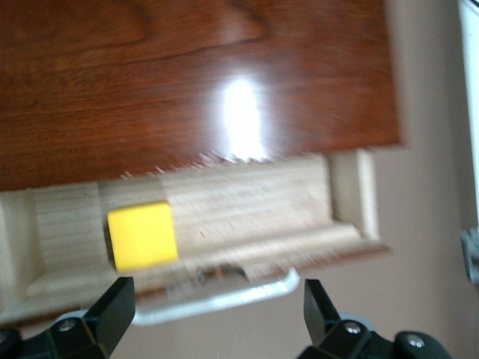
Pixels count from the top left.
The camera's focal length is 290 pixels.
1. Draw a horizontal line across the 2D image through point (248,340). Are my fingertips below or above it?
above
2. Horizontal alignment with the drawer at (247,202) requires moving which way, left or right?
right
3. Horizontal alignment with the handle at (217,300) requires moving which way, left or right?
left
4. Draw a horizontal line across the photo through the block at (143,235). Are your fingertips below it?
yes
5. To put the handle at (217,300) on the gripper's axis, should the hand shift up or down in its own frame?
down
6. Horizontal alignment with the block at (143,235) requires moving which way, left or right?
left
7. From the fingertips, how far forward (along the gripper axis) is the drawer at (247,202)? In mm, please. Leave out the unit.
148
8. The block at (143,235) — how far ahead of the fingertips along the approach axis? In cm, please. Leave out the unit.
7.8
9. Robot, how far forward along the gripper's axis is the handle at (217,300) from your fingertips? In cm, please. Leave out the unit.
9.8
